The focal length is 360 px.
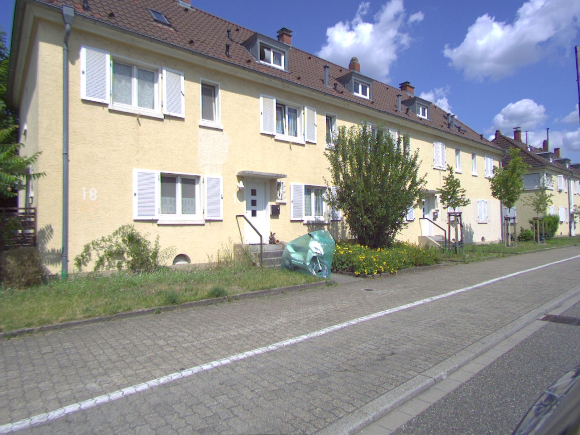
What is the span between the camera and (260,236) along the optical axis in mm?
12497

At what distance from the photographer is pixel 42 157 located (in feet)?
26.6

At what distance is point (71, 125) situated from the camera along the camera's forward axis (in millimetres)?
8523

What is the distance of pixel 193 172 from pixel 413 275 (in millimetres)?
6832

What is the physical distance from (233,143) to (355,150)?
405 cm

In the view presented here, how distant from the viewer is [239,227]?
11.7 meters

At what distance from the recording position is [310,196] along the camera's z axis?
1418cm

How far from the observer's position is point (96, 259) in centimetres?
866

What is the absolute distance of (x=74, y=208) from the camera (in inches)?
335

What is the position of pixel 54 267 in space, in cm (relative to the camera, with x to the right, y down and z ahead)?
(-559, 114, 819)

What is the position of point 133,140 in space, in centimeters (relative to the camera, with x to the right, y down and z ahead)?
(-425, -200, 948)

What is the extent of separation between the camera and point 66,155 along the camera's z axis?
8297mm

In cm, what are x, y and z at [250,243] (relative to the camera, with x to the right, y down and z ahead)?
(-135, 83, 1214)

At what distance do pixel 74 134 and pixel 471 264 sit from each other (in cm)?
1254

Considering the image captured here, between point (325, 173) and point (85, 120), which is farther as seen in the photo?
point (325, 173)

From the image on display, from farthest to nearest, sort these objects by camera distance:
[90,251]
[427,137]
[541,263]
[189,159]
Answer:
[427,137] → [541,263] → [189,159] → [90,251]

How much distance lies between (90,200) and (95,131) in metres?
1.71

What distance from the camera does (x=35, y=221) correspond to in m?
8.12

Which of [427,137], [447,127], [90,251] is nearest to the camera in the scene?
[90,251]

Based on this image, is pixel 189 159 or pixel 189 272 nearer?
pixel 189 272

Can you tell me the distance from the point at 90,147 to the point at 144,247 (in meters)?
2.76

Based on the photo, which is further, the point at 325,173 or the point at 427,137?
the point at 427,137

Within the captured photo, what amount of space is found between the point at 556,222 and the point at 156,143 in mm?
33797
